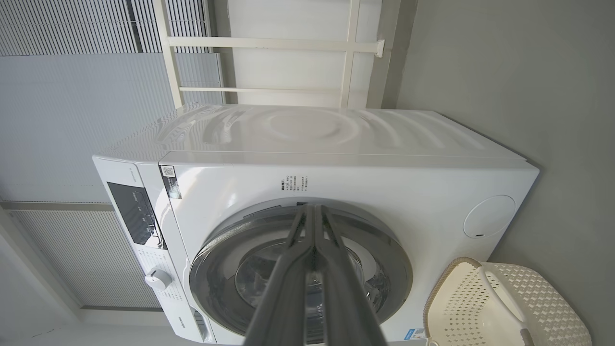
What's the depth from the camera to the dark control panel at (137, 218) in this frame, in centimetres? It's roughly 42 cm from the lens.
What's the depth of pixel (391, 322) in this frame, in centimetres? It's roughly 58 cm from the lens.
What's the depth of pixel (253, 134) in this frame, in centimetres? It's roughly 47 cm from the lens.
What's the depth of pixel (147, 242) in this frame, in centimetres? It's roughly 45 cm from the lens.
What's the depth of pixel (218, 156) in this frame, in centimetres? It's roughly 39 cm from the lens.
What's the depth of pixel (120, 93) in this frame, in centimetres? It's roughly 101 cm from the lens.
